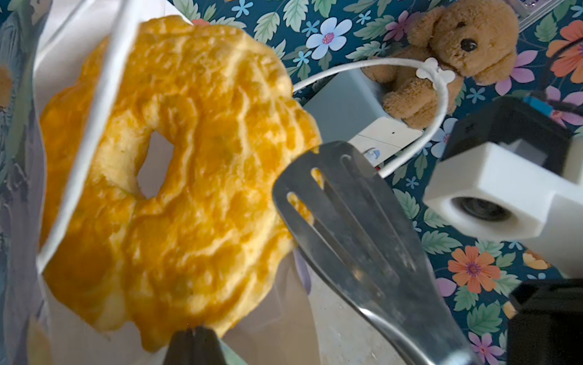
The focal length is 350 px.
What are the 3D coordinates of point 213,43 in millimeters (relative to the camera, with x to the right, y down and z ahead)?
(-28, -46, 116)

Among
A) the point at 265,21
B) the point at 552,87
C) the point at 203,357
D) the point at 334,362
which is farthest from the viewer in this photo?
the point at 552,87

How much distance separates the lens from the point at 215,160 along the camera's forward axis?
0.103 meters

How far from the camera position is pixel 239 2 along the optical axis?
522 millimetres

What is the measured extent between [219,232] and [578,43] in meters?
0.897

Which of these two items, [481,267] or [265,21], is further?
[481,267]

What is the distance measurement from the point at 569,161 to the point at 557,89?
78.4 centimetres

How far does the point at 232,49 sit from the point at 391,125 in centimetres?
65.0

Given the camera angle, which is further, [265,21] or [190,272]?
[265,21]

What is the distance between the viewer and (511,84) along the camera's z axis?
0.834 m

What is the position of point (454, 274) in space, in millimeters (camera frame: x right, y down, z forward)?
(333, 181, 890)

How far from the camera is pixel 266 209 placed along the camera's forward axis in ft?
0.347

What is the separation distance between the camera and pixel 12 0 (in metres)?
0.359

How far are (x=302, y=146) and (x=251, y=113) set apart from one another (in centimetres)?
2.0

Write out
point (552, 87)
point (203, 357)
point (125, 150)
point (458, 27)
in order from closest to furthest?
point (203, 357) → point (125, 150) → point (458, 27) → point (552, 87)

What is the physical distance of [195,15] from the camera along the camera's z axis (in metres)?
0.506

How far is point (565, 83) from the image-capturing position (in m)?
0.787

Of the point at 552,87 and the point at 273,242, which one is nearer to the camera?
the point at 273,242

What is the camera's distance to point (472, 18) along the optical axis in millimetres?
633

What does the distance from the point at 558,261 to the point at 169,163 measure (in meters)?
0.152

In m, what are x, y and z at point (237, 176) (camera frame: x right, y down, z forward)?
(-0.017, -0.002, 0.103)

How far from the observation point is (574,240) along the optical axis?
149mm

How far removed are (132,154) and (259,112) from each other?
0.044 meters
